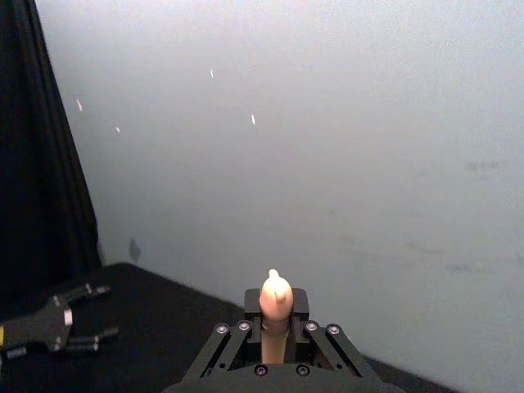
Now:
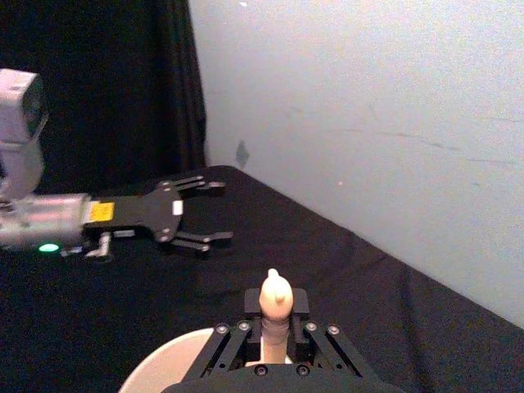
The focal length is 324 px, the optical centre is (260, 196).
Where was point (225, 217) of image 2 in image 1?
[121, 314]
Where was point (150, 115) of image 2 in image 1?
[36, 227]
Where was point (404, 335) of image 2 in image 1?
hidden
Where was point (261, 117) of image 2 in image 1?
[146, 217]
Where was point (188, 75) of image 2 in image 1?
[74, 186]
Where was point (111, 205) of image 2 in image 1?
[2, 330]
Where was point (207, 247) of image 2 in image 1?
[97, 346]
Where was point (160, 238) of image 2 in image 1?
[53, 348]
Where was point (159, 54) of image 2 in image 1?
[42, 170]
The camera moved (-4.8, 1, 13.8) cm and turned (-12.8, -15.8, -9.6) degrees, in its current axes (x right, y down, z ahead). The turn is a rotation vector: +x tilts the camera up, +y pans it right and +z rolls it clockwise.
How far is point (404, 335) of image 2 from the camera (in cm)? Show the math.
Same point in image 1: hidden, so can't triangulate
Depth by eye ≈ 34.3 cm
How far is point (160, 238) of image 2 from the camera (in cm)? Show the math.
Same point in image 1: (53, 348)
Lens distortion: small
With the camera's turn undone = (53, 348) rotated by (12.8, 15.8, 9.6) degrees = (158, 231)
Shift in y = 231 - 238 = -7 px, too small to triangulate
Depth by eye ≈ 31.7 cm
